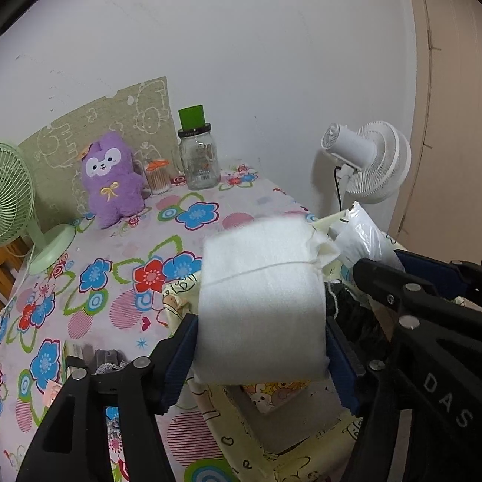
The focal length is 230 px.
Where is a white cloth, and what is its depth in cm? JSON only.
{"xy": [262, 293], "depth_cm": 10.2}
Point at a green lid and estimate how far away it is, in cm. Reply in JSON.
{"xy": [192, 116], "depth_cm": 37.5}
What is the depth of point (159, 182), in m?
0.478
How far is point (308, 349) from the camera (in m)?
0.094
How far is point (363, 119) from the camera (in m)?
0.696
